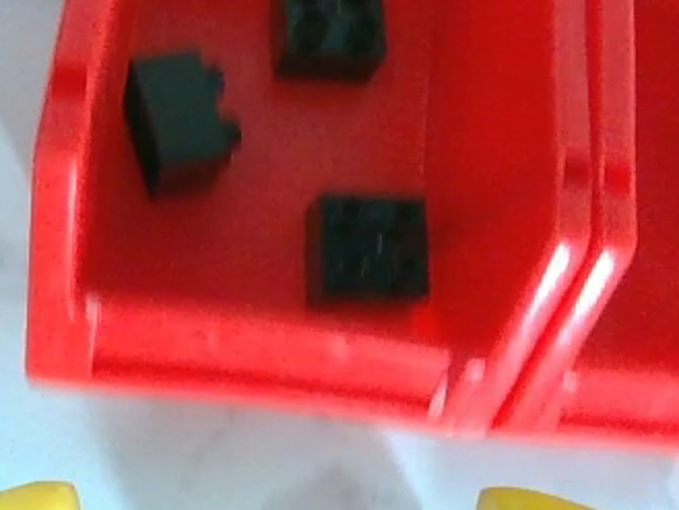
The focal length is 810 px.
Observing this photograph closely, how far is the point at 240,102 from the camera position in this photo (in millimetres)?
251

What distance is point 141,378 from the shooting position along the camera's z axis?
0.193 m

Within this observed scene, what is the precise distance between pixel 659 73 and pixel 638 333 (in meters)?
0.098

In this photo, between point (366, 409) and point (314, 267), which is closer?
point (366, 409)

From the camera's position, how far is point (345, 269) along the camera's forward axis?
0.227 metres

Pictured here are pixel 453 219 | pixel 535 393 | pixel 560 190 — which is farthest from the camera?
pixel 453 219

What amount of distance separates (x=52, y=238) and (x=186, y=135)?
0.186 feet

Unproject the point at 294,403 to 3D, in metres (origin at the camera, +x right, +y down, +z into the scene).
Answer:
(-0.012, 0.038, 0.205)

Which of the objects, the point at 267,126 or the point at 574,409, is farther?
the point at 267,126

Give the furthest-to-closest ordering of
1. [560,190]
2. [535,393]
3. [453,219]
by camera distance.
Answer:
[453,219] > [535,393] > [560,190]

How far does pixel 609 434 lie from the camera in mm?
225

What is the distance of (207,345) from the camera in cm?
19.2

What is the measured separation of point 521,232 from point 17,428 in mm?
141

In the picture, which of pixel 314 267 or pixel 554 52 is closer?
pixel 554 52

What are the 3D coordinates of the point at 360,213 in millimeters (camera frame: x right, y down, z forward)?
(5, -12, 231)

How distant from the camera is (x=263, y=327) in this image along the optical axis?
0.191m

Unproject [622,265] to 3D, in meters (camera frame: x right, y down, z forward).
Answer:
(0.063, 0.002, 0.188)

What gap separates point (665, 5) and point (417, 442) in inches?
7.41

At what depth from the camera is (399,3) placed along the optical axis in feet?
0.911

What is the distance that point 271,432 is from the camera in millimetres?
231

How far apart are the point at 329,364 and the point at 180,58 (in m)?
0.091

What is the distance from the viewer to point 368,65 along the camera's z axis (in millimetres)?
253

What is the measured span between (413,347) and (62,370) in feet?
0.279
